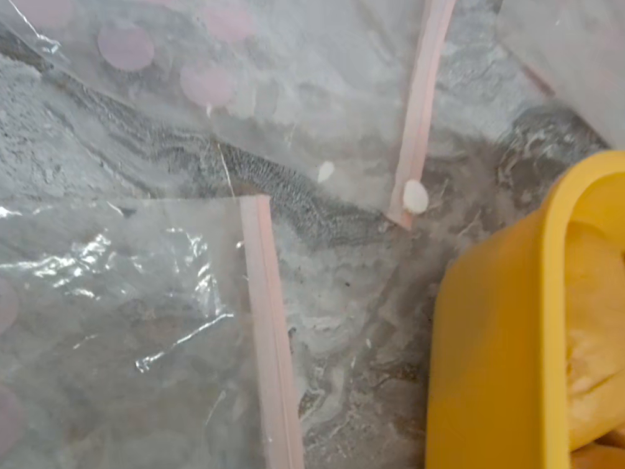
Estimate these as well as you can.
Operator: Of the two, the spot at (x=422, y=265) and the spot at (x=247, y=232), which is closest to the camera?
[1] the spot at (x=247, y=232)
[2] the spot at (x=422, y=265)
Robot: 1
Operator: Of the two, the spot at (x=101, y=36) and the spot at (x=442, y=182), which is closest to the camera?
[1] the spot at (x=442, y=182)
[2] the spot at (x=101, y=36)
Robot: 2
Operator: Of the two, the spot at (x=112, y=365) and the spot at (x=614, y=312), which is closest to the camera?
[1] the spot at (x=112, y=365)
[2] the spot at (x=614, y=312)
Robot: 1
